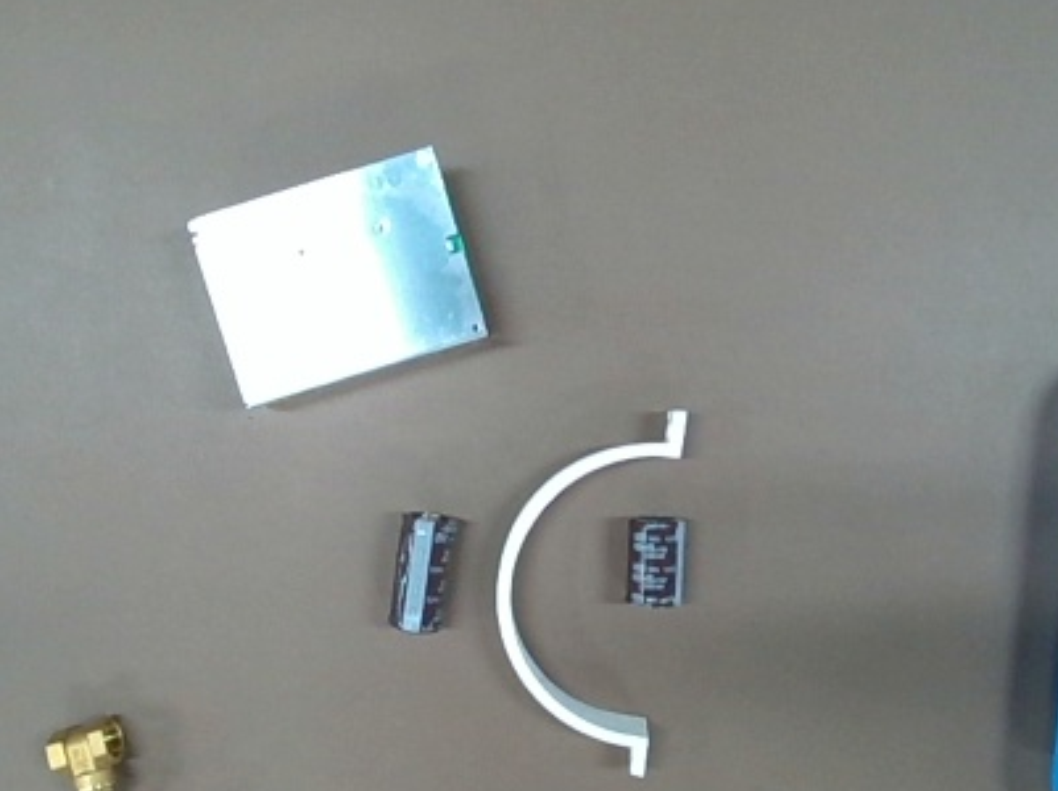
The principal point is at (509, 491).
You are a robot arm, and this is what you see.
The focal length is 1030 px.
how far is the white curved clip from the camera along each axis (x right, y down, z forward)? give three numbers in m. 0.058, 0.129, 0.555
